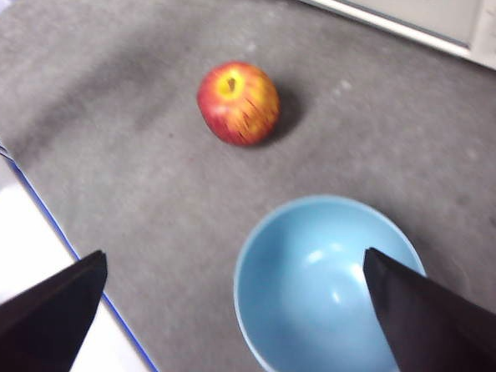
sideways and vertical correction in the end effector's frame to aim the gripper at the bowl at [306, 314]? 2.1 inches right, 5.2 inches down
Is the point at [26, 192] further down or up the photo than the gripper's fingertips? up
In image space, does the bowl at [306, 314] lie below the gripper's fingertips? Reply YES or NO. YES
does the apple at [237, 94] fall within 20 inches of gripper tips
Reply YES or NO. YES
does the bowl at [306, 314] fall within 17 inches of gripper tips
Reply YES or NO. YES
